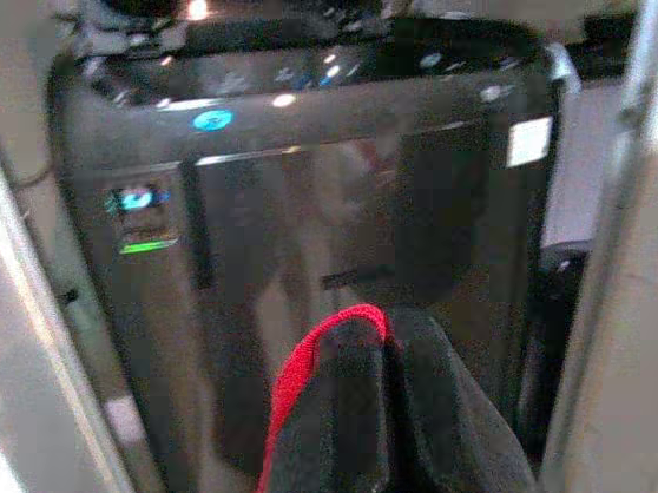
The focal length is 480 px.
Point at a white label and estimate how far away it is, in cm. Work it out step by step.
Position in the image: (528, 136)
Endpoints: (529, 120), (529, 162)
Size in pixels = 162 - 120 = 42 px
Actual size: about 4.9 cm
Distance from the camera = focal length * actual size / size in pixels = 480 * 4.9 / 42 = 56.0 cm
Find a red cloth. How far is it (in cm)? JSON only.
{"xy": [295, 362], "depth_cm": 10.5}
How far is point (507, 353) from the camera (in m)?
0.738
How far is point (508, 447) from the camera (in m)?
0.064
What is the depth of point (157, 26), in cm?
66.4
